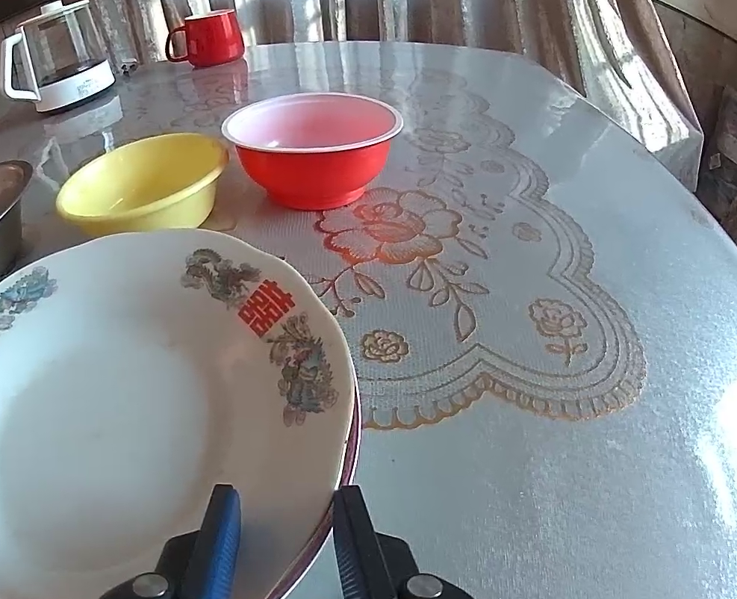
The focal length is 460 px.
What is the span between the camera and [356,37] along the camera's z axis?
1617 millimetres

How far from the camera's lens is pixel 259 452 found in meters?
0.143

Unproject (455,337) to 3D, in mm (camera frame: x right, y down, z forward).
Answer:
(42, 17, 216)

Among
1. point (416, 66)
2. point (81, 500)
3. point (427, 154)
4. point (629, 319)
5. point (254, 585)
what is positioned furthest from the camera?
point (416, 66)

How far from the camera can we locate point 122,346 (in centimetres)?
18.2

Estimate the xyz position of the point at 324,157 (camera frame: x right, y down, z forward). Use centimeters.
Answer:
(-2.2, -8.0, 24.8)

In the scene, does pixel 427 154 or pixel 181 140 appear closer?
pixel 181 140

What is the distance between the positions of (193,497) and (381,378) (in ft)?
0.305

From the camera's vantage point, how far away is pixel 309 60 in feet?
2.013

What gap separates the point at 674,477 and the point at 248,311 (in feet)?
0.660

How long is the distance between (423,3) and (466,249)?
66.00 inches

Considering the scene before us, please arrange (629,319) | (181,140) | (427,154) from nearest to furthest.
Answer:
(629,319), (181,140), (427,154)

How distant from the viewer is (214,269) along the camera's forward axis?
0.189m

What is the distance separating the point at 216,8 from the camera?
148.1 cm

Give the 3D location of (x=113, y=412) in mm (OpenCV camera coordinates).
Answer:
(-103, 44, 161)

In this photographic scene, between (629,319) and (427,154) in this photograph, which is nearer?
(629,319)

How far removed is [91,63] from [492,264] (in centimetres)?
65.0

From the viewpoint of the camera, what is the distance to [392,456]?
168 mm

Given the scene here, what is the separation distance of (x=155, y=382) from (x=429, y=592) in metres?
0.145

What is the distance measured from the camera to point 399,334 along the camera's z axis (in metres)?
0.215

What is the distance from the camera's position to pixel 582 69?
1.358 meters

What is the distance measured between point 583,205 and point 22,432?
38.4 centimetres

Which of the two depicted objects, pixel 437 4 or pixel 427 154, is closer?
pixel 427 154
